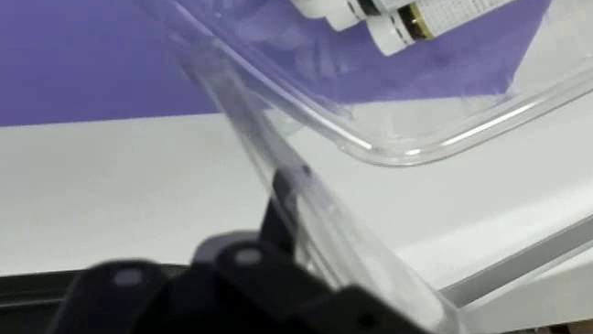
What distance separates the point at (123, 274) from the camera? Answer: Around 112mm
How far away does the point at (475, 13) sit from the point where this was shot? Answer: Around 255mm
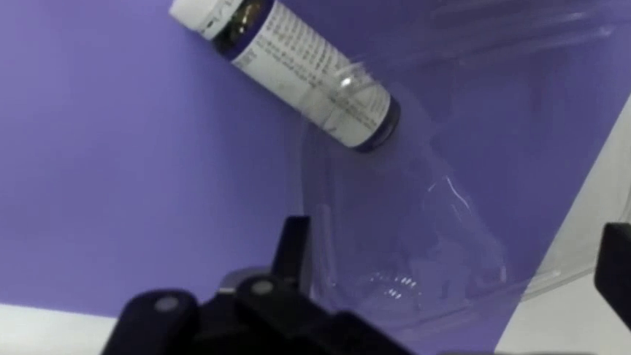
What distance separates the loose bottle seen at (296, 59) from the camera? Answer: Around 166mm
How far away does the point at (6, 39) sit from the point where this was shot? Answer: Around 163mm
